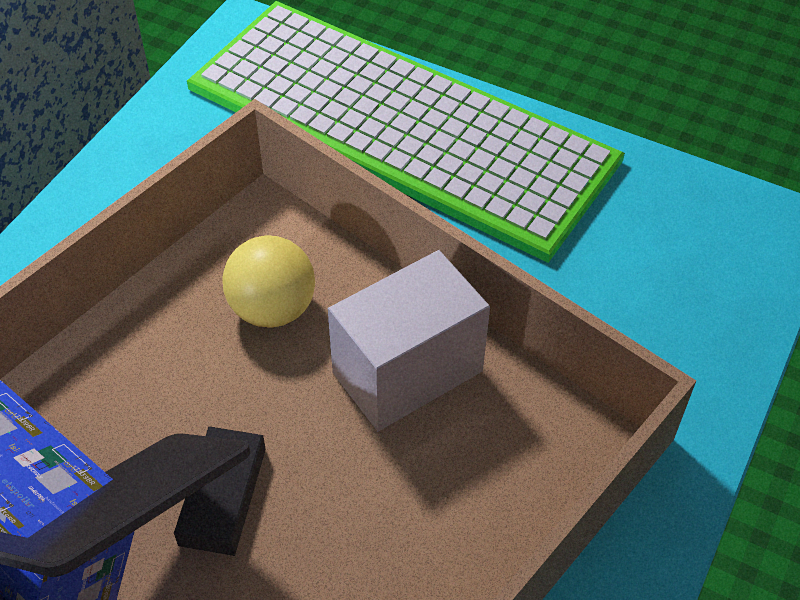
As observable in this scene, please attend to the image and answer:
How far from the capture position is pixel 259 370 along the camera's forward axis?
828 millimetres

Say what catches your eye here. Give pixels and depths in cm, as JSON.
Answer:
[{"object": "block", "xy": [221, 501], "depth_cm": 74.1}, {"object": "ball", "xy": [268, 281], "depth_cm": 80.2}]

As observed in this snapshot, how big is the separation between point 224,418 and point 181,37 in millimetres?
1623

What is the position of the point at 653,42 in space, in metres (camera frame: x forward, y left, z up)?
(2.275, -0.502, 0.510)

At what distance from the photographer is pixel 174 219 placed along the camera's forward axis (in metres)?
0.883

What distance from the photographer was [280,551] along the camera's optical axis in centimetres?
74.3

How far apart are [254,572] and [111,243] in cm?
26.6

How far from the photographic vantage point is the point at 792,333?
0.853 metres

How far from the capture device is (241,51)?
1015 millimetres

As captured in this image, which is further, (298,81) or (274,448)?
(298,81)

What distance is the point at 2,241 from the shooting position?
0.904 metres

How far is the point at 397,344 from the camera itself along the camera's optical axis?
745 mm

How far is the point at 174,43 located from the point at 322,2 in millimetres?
314

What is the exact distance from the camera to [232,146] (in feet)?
2.923

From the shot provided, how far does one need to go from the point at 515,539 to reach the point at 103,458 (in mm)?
284

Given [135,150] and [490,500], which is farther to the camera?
[135,150]

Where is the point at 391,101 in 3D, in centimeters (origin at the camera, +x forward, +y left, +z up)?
(97.7, 0.7, 16.9)
